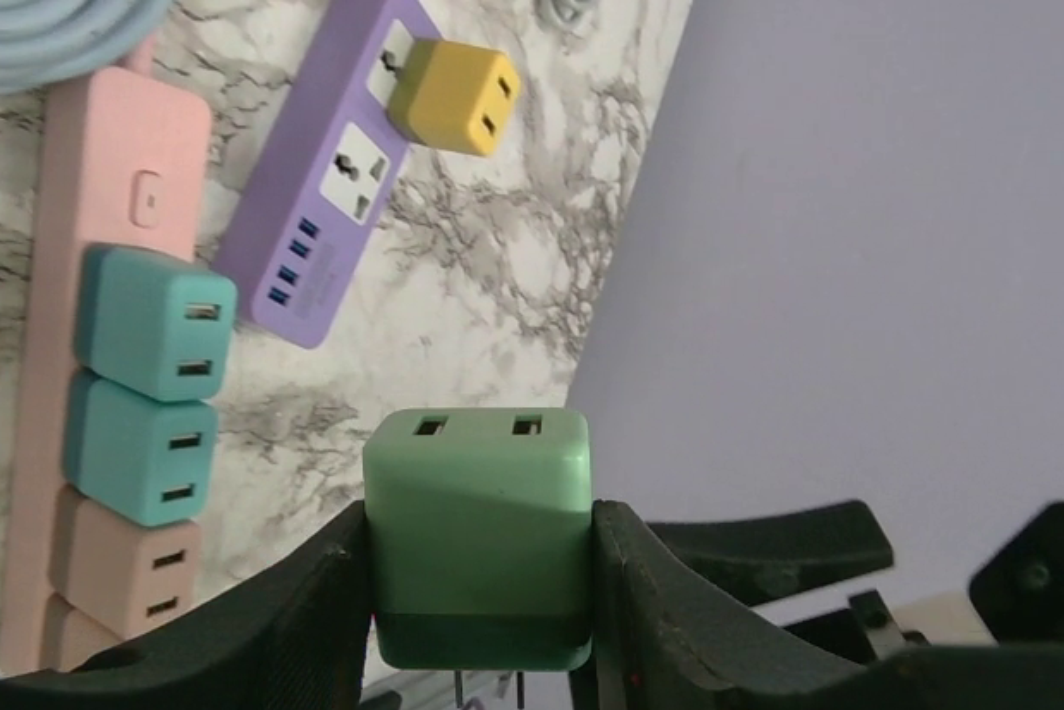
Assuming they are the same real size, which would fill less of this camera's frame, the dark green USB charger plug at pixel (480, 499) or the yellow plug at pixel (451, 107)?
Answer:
the yellow plug
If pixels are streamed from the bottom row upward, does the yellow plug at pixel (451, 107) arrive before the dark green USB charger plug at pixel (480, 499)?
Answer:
no
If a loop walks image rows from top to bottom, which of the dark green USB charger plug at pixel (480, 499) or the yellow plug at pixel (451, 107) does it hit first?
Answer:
the yellow plug
